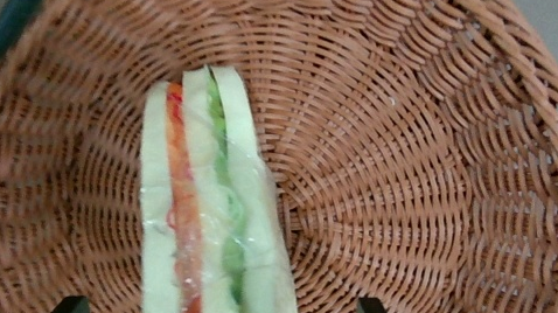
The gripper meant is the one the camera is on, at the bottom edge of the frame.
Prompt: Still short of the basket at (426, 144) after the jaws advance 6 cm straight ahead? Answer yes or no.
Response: yes

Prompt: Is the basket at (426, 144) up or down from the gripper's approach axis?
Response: up

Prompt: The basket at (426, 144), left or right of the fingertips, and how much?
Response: right 9.8 cm

